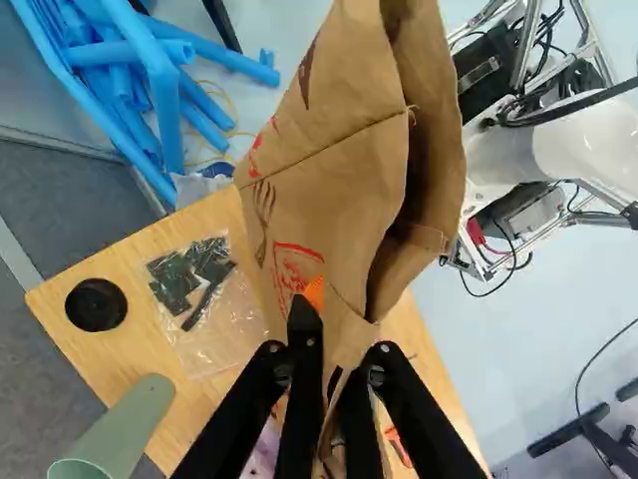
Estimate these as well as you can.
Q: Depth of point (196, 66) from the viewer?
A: 949 mm.
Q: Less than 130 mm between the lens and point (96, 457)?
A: No.
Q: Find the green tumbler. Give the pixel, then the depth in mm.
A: (124, 429), 315 mm
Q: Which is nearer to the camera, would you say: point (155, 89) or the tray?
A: Can't see any tray.
